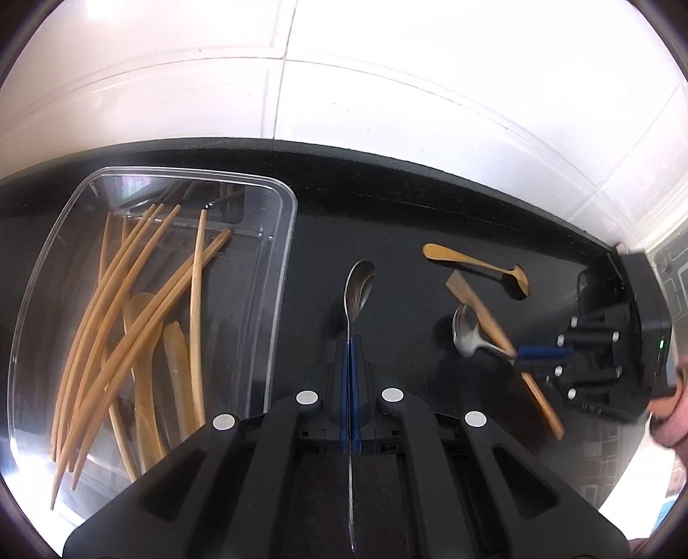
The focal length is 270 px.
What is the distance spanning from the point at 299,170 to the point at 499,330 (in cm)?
25.8

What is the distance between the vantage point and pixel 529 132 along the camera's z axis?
199 millimetres

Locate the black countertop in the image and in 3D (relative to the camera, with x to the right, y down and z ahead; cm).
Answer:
[387,224], at (4.4, -5.8, 26.6)

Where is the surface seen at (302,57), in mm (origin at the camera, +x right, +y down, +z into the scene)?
(-32, -171, 147)

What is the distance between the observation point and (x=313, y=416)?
0.07 metres

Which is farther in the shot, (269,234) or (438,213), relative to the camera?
(438,213)

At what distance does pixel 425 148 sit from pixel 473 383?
0.760ft

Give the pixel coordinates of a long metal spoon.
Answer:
(359, 284)

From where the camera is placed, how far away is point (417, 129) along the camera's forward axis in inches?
8.45

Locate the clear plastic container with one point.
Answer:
(284, 241)

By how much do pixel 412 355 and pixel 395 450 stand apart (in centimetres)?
14.9

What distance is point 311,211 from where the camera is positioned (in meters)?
0.25

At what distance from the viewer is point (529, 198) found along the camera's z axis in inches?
11.61

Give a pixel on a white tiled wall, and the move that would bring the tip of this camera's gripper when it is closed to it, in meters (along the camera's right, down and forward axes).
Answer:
(387, 86), offset (0.036, -0.196, 0.045)

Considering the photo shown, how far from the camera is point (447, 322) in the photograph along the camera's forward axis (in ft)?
0.76

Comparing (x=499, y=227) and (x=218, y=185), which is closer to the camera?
(x=218, y=185)

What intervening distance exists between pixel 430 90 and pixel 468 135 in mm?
67

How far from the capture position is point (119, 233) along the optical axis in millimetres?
178

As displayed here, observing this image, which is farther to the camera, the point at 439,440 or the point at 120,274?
the point at 120,274

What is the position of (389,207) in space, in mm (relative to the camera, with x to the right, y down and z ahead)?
(48, -80, 278)

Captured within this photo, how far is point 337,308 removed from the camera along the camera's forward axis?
0.693 feet
